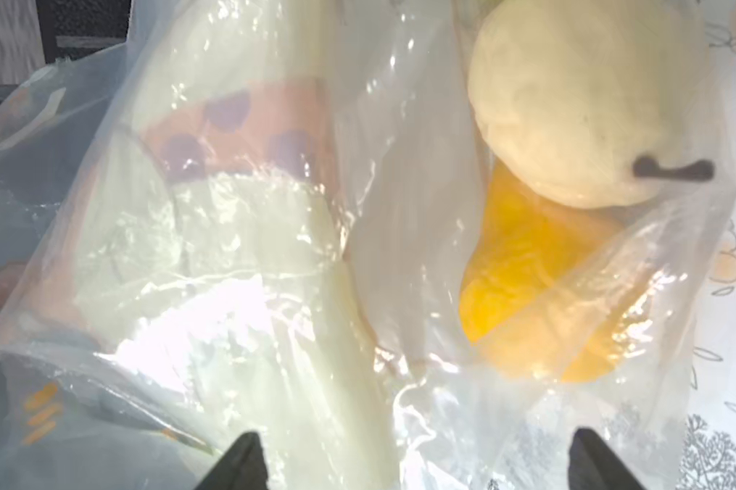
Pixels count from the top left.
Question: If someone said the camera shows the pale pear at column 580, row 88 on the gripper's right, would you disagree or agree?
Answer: Agree.

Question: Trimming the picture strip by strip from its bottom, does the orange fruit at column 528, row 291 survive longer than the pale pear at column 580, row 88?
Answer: No.

